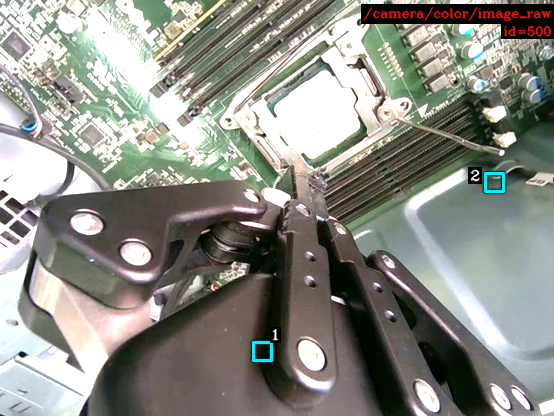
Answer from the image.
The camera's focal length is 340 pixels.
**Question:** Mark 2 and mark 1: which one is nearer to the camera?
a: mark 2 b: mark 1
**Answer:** b

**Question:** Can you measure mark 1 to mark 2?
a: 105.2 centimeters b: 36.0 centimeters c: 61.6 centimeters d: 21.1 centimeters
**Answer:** d

